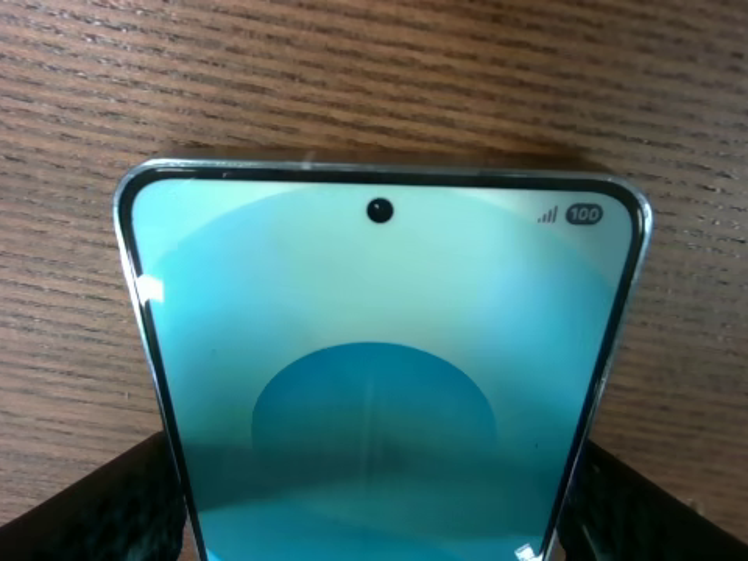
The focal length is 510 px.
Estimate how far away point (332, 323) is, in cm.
7.2
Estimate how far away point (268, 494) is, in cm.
8.8
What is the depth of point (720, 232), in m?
0.077
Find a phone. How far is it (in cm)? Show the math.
Position in the image: (382, 303)
Endpoints: (148, 359), (608, 359)
Apparent span = 608 - 148 = 460 px
Real span ≈ 6.8 cm
Depth = focal length * real span / apparent span = 510 * 6.8 / 460 = 7.5 cm
